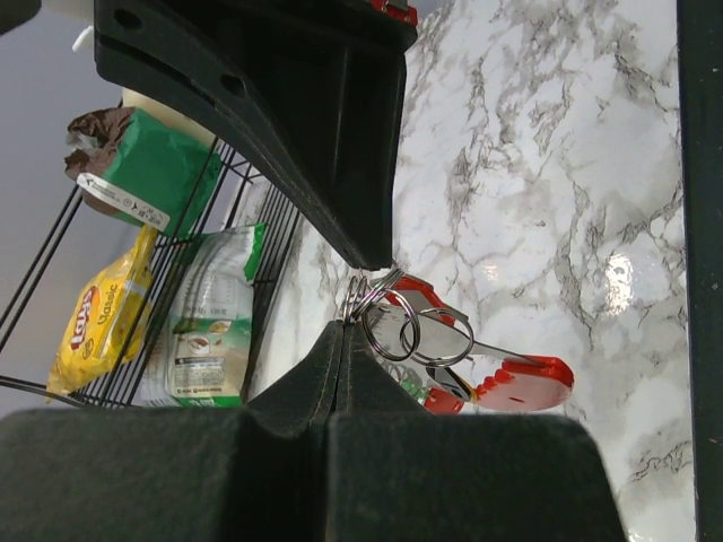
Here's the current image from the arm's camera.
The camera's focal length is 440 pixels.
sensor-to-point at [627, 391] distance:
308 mm
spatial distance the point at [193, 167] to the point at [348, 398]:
516 mm
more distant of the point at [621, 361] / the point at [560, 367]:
The point at [621, 361]
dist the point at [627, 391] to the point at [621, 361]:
21 mm
